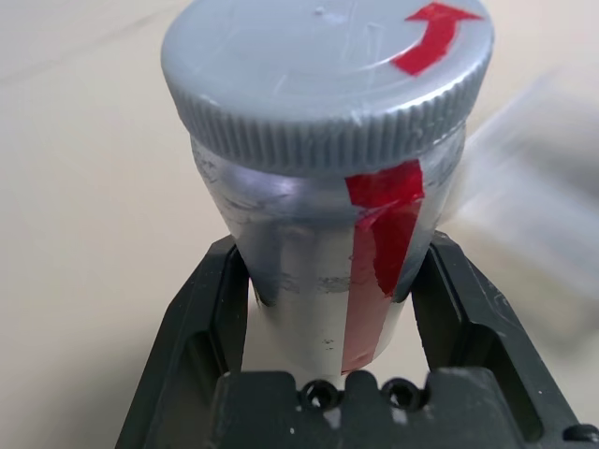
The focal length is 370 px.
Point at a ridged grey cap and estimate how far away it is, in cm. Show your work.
Location: (302, 88)
Edge pixels: (169, 87), (478, 87)
Apparent size = 478 - 169 = 309 px
Physical size: about 4.4 cm
Depth = focal length * physical size / apparent size = 370 * 4.4 / 309 = 5.3 cm
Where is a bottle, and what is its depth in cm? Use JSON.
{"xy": [323, 109], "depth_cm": 4.7}
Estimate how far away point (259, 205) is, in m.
0.062
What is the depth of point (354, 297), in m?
0.085
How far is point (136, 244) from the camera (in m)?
0.209
